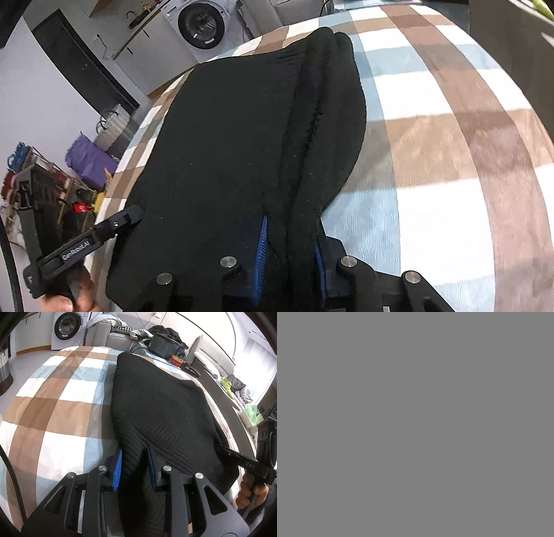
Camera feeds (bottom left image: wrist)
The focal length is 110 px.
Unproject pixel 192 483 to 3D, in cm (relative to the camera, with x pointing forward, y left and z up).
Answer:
(6.3, -4.3, -4.6)

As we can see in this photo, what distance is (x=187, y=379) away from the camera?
49.2 cm

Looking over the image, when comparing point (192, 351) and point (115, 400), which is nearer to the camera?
point (115, 400)

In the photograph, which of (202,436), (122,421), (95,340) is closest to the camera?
(122,421)

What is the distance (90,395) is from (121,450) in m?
0.139

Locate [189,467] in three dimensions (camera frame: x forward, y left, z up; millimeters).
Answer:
(146, -87, -73)

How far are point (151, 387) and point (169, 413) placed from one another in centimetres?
6.9

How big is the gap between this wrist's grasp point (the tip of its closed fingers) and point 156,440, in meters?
0.035

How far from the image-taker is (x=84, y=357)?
0.292 meters

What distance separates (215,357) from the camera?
2053 mm

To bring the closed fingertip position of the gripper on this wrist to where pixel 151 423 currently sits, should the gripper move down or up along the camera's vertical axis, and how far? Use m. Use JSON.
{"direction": "up", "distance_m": 0.033}

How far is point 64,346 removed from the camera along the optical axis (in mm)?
1292

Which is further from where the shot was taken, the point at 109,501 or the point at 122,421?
the point at 122,421

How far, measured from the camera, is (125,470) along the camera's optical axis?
0.365 feet

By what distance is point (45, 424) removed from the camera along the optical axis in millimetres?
131

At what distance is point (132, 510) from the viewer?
0.098 m

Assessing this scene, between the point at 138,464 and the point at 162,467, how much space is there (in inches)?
1.67

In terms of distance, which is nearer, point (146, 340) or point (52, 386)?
point (52, 386)

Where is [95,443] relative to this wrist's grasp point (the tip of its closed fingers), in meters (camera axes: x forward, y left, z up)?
(0.018, 0.059, 0.003)

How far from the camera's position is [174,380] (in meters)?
0.297

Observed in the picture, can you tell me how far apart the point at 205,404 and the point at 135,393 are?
0.212m

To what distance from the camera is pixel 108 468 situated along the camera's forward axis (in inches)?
3.14

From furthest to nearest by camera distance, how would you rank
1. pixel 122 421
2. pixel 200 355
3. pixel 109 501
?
pixel 200 355
pixel 122 421
pixel 109 501

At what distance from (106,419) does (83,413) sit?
4.2 cm

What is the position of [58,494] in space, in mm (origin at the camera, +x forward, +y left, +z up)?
(45, 52, -49)

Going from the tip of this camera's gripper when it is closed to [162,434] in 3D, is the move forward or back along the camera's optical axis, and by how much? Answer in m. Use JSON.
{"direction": "forward", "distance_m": 0.028}

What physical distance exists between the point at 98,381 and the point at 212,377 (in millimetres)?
985
